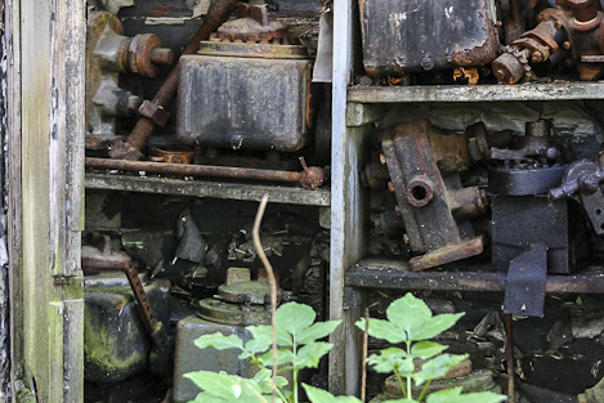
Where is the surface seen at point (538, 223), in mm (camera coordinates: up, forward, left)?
(-73, 2670, -792)

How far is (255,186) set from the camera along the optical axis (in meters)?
2.84

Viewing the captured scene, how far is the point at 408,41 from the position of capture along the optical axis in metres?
2.60

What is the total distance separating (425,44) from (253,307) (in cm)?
107

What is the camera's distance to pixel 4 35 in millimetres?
2616

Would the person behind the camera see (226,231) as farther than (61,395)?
Yes

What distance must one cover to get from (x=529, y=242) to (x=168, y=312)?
1376 millimetres

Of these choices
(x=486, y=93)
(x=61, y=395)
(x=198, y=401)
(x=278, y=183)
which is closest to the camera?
(x=198, y=401)

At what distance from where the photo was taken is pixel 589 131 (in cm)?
297

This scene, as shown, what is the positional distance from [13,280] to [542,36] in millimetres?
1897

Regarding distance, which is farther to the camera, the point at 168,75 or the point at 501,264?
the point at 168,75

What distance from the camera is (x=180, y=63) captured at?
2916 mm

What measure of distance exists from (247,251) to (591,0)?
1.64 meters

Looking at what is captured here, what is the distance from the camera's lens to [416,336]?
1324mm

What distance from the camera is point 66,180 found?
2097mm

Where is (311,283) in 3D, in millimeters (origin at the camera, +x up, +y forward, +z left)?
(-332, 3273, -37)

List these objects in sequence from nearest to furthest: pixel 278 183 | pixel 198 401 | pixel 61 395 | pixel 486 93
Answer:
pixel 198 401 → pixel 61 395 → pixel 486 93 → pixel 278 183

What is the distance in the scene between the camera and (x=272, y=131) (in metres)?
2.81

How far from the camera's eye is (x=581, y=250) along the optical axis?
2.76m

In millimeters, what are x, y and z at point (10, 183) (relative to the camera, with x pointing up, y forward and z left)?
(59, 2672, 938)

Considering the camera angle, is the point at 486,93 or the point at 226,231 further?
the point at 226,231

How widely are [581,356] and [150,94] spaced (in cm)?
198

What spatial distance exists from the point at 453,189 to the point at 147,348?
126 centimetres
